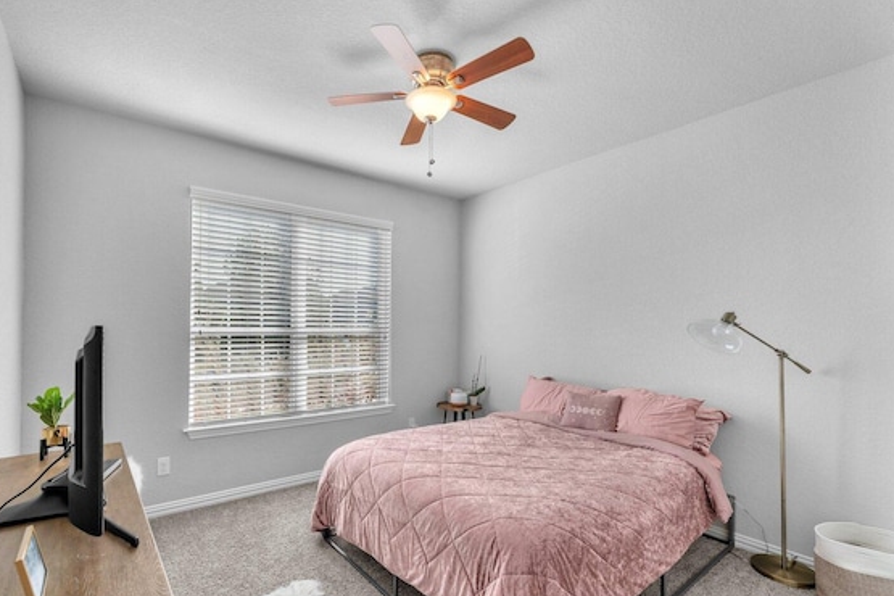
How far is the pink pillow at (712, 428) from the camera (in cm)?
272.9
